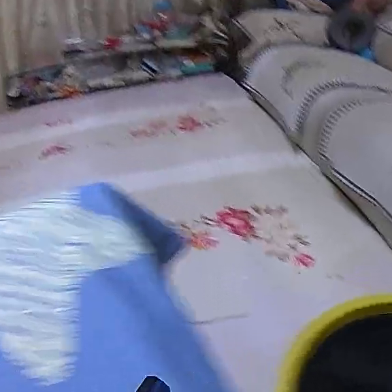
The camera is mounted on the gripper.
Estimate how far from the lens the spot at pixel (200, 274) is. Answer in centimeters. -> 103.6 cm
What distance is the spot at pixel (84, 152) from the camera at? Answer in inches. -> 64.9 in
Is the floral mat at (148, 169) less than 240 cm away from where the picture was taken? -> yes
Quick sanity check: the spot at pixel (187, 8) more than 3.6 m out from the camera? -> no
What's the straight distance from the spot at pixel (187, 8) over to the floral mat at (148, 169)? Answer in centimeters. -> 153.3 cm
